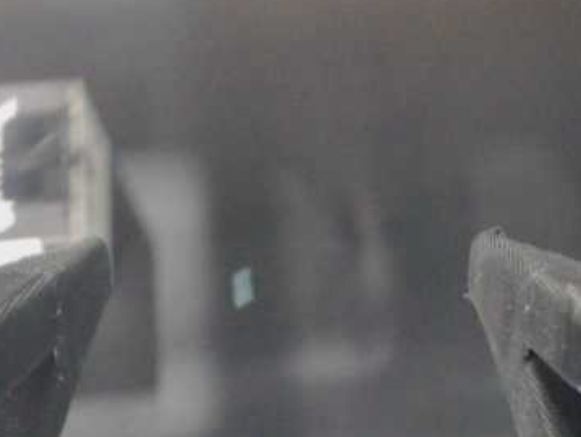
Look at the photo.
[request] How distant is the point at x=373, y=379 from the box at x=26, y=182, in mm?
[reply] Approx. 138 millimeters
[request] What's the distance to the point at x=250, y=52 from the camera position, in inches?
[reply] Approx. 16.7 inches
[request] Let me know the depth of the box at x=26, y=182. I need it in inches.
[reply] Approx. 13.7 inches
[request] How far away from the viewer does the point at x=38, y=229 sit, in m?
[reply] Approx. 0.341 meters
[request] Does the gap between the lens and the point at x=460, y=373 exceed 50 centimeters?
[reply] No
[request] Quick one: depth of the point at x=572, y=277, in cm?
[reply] Approx. 12.7 centimeters
